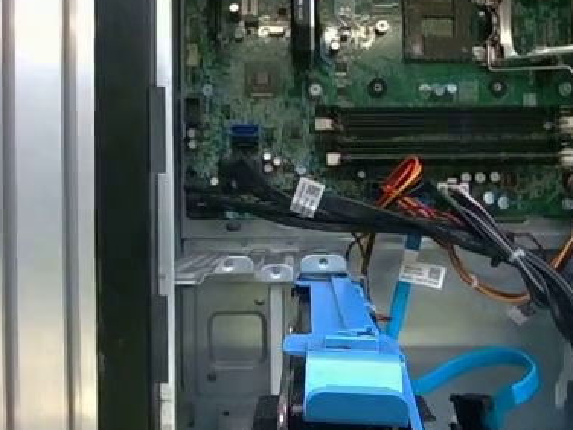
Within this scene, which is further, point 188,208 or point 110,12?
point 188,208

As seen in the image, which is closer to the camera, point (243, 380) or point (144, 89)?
point (144, 89)

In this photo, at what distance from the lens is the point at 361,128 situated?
36.5 cm

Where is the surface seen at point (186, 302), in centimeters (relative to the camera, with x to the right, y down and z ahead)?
(-6.3, 5.5, 38.8)

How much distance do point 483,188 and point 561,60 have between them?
0.297 ft

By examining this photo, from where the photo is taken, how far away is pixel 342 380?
115 mm

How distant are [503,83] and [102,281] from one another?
0.28 metres

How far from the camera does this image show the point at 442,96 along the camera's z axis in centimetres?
37.2

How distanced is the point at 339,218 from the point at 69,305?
19.7 cm

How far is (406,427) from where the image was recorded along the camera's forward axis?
115mm

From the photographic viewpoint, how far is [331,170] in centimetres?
37.2

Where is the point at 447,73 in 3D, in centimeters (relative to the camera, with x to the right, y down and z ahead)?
(10.0, -8.8, 37.2)

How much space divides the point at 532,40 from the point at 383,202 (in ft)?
0.51

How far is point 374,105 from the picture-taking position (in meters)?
0.37

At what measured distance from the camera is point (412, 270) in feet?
1.09

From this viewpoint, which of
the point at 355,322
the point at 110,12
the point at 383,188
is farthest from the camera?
the point at 383,188

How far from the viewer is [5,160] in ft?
1.29

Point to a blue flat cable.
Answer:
(497,356)
